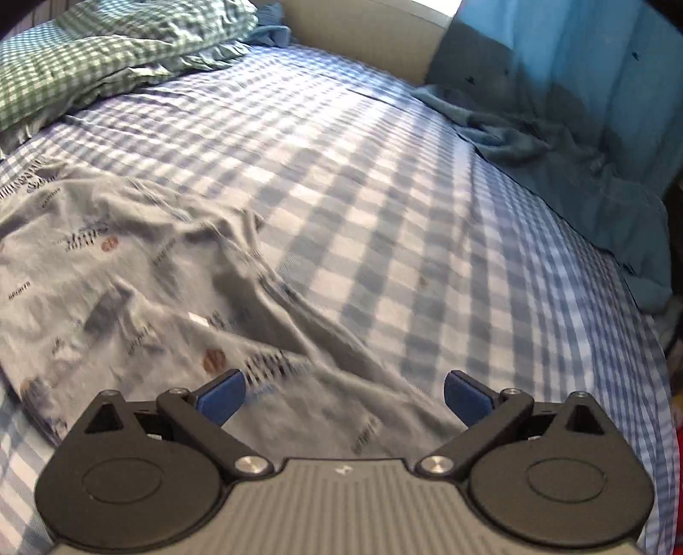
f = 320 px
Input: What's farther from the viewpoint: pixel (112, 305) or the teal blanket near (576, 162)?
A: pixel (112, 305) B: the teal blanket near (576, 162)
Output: B
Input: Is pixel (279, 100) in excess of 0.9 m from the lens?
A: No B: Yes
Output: A
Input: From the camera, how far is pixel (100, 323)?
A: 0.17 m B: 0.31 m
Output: A
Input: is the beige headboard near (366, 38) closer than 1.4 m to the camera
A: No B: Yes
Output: B
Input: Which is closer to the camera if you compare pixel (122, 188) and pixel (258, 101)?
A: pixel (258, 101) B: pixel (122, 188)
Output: B
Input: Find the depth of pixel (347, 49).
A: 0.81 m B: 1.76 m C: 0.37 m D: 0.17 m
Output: A
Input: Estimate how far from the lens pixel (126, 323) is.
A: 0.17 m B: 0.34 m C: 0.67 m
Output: A
